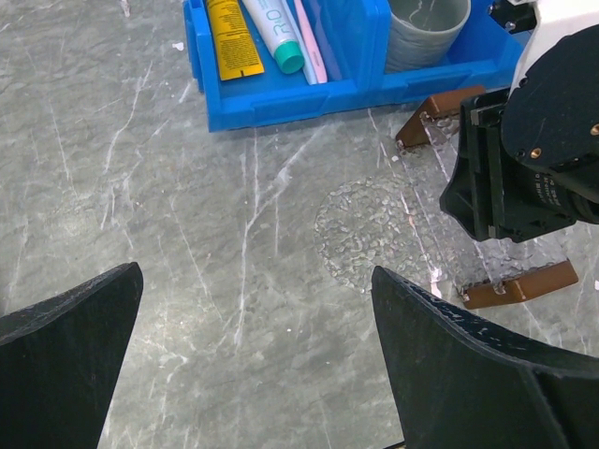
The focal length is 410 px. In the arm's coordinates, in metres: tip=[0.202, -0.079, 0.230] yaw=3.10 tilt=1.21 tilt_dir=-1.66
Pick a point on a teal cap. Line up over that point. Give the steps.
Teal cap: at (290, 60)
Going straight down, the gripper lands at: (231, 324)
Gap right in the image ~ 0.047 m
Gap up in the image ~ 0.262 m
Image right, in the arm's axes = (cos(yaw), sin(yaw)) = (cos(3.10), sin(3.10)) = (-0.999, 0.042)
Image up, in the arm's axes = (-sin(yaw), cos(yaw)) = (-0.042, -0.999)
Move = gap right * image right + gap up * image up = 0.047 * (-0.999, 0.042) + 0.262 * (-0.042, -0.999) = (-0.058, -0.260) m
New position = tip + move = (0.202, -0.079) + (-0.058, -0.260) = (0.144, -0.339) m
Length of the move = sqrt((-0.058)**2 + (-0.260)**2) = 0.266 m
Lined up to begin with (within 0.02 m)? 0.266 >= 0.02, so no
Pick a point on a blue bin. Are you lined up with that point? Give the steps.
Blue bin: at (268, 98)
Going straight down, the gripper lands at: (231, 324)
Gap right in the image ~ 0.022 m
Gap up in the image ~ 0.193 m
Image right, in the arm's axes = (cos(yaw), sin(yaw)) = (cos(3.10), sin(3.10)) = (-0.999, 0.042)
Image up, in the arm's axes = (-sin(yaw), cos(yaw)) = (-0.042, -0.999)
Move = gap right * image right + gap up * image up = 0.022 * (-0.999, 0.042) + 0.193 * (-0.042, -0.999) = (-0.030, -0.192) m
New position = tip + move = (0.202, -0.079) + (-0.030, -0.192) = (0.172, -0.271) m
Length of the move = sqrt((-0.030)**2 + (-0.192)**2) = 0.194 m
Lined up (within 0.02 m)? 0.194 >= 0.02, so no
